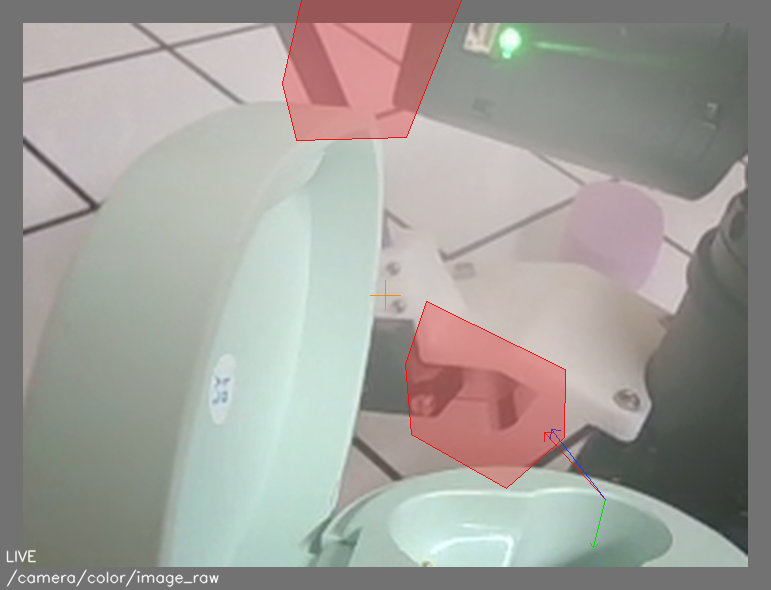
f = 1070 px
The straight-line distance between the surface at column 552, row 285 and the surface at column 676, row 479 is 2.3 inches.
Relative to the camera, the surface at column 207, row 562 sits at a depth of 3.2 inches.
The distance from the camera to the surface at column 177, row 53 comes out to 21.5 inches.
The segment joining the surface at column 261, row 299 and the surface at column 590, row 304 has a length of 6.8 inches.
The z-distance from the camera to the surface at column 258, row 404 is 3.7 inches.
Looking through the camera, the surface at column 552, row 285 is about 10.1 inches away.
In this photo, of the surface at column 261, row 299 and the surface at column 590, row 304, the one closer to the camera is the surface at column 261, row 299.
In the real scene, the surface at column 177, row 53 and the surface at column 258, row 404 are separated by 18.8 inches, point to point.
